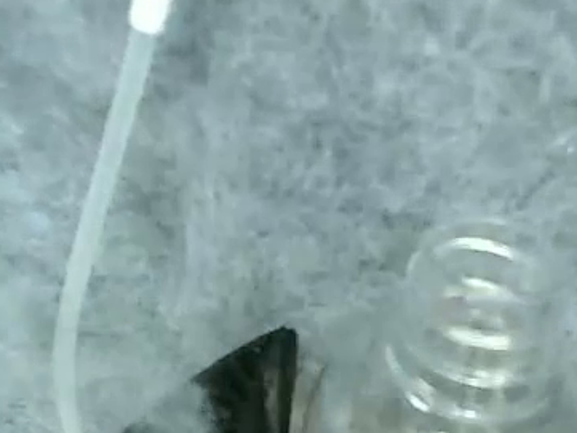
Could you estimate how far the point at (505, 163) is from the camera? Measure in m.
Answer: 0.10 m
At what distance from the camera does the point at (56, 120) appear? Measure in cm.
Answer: 11 cm
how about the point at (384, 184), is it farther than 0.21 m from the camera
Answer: no
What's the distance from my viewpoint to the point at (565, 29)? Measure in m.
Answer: 0.09 m
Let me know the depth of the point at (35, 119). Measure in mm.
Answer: 110 mm
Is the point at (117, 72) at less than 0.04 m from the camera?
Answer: no
